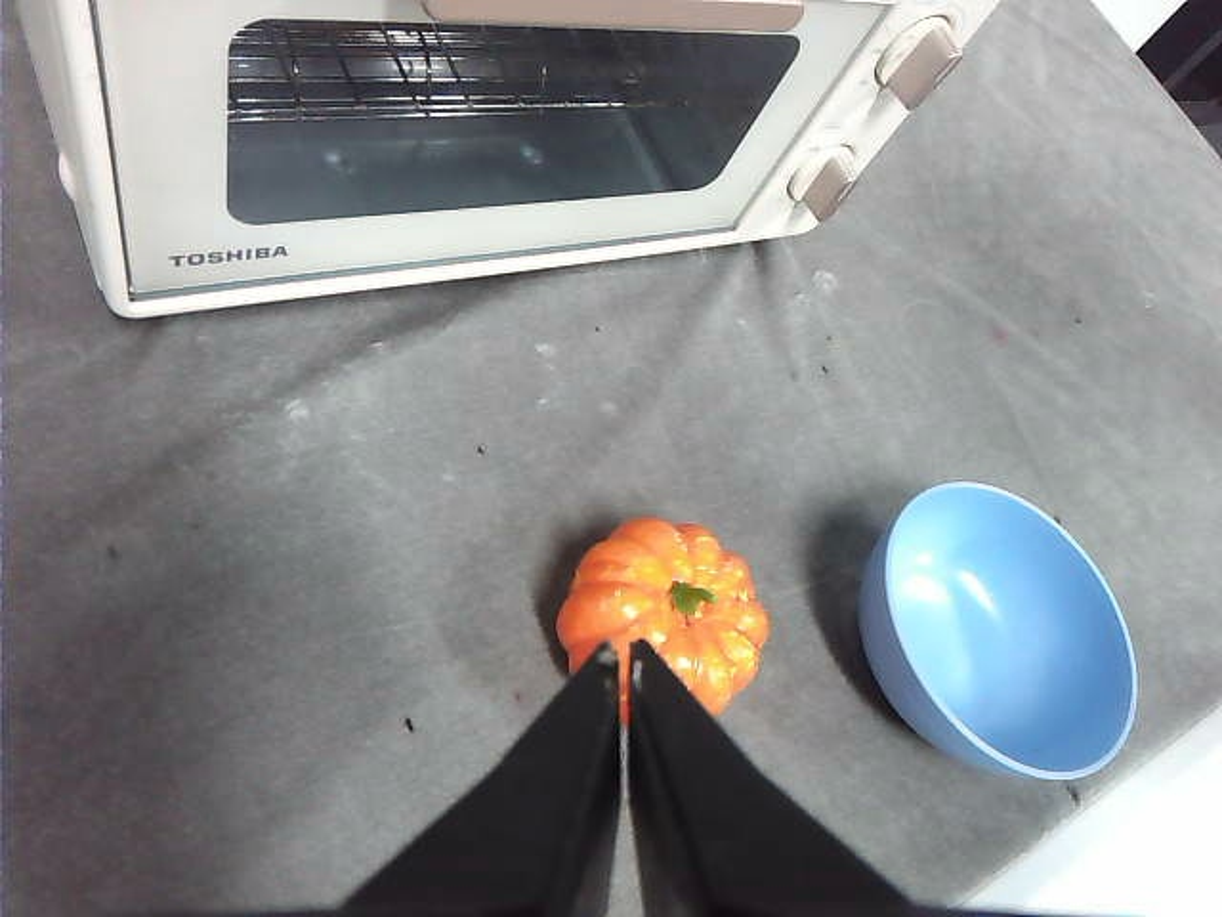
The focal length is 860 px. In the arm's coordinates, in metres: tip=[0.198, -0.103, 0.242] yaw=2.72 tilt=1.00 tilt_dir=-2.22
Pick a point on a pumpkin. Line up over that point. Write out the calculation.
Pumpkin: at (663, 606)
Where the gripper would land: (415, 897)
Offset right in the image: about 0.075 m
Offset up in the image: about 0.096 m
Image right, in the arm's axes = (cos(yaw), sin(yaw)) = (cos(2.72), sin(2.72)) = (-0.912, 0.409)
Image up, in the arm's axes = (-sin(yaw), cos(yaw)) = (-0.409, -0.912)
Move = offset right * image right + offset up * image up = 0.075 * (-0.912, 0.409) + 0.096 * (-0.409, -0.912) = (-0.108, -0.057) m
Target = tip + move = (0.198, -0.103) + (-0.108, -0.057) = (0.090, -0.160) m
Length of the move = sqrt((-0.108)^2 + (-0.057)^2) = 0.122 m
Lined up before moving (within 0.02 m)? 0.122 >= 0.02, so no
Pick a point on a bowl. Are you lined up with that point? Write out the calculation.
Bowl: at (995, 625)
Where the gripper would land: (415, 897)
Offset right in the image: about 0.277 m
Offset up in the image: about 0.135 m
Image right, in the arm's axes = (cos(yaw), sin(yaw)) = (cos(2.72), sin(2.72)) = (-0.912, 0.409)
Image up, in the arm's axes = (-sin(yaw), cos(yaw)) = (-0.409, -0.912)
Move = offset right * image right + offset up * image up = 0.277 * (-0.912, 0.409) + 0.135 * (-0.409, -0.912) = (-0.308, -0.010) m
Target = tip + move = (0.198, -0.103) + (-0.308, -0.010) = (-0.110, -0.113) m
Length of the move = sqrt((-0.308)^2 + (-0.010)^2) = 0.308 m
Lined up (within 0.02 m)? 0.308 >= 0.02, so no
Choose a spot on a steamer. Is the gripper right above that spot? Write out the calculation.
Steamer: at (459, 136)
Where the gripper would land: (415, 897)
Offset right in the image: about -0.029 m (as if seen from straight overhead; perspective puts the point's pixel right of the landing spot)
Offset up in the image: about 0.342 m
Image right, in the arm's axes = (cos(yaw), sin(yaw)) = (cos(2.72), sin(2.72)) = (-0.912, 0.409)
Image up, in the arm's axes = (-sin(yaw), cos(yaw)) = (-0.409, -0.912)
Move = offset right * image right + offset up * image up = -0.029 * (-0.912, 0.409) + 0.342 * (-0.409, -0.912) = (-0.113, -0.324) m
Target = tip + move = (0.198, -0.103) + (-0.113, -0.324) = (0.085, -0.427) m
Length of the move = sqrt((-0.113)^2 + (-0.324)^2) = 0.343 m
Lined up (within 0.02 m)? 0.343 >= 0.02, so no
